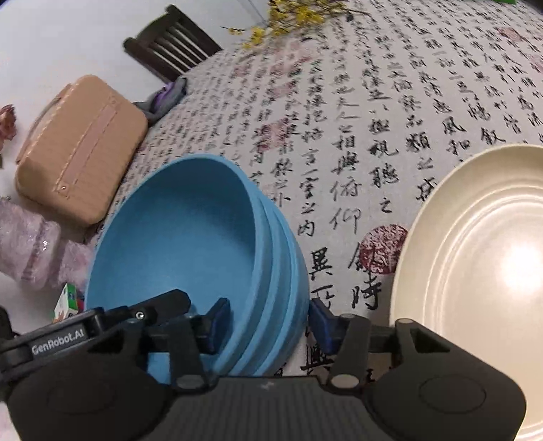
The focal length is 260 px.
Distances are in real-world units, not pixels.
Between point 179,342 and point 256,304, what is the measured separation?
0.03 m

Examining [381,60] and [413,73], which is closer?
[413,73]

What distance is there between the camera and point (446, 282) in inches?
5.14

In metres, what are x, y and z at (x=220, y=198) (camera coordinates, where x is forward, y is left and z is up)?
(0.164, 0.032, 0.014)

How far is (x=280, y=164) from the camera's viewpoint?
0.927 ft

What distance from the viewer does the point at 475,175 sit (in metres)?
0.13

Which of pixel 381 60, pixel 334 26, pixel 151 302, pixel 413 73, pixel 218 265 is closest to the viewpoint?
pixel 151 302

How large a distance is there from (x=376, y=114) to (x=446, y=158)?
9.2cm

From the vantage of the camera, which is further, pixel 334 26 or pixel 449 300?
pixel 334 26

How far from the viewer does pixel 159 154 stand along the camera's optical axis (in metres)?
0.48

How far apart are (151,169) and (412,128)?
44.7cm

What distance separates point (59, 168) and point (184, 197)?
1.428 ft

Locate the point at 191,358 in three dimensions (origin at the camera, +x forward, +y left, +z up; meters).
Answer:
(0.064, 0.023, -0.038)

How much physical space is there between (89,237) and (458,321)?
67.2 cm

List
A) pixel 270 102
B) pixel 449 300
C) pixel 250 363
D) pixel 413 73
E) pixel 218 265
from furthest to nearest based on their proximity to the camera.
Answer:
1. pixel 270 102
2. pixel 413 73
3. pixel 218 265
4. pixel 449 300
5. pixel 250 363

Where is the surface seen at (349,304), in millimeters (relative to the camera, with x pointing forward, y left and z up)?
(180, -57, -61)

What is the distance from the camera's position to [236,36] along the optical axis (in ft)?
4.39

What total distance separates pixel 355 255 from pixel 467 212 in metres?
0.09

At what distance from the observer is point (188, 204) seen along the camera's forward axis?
177 millimetres

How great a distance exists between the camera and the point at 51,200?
391 mm

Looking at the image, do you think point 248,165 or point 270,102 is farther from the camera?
point 270,102

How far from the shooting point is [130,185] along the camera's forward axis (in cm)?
50.3

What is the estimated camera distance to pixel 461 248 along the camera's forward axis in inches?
5.24
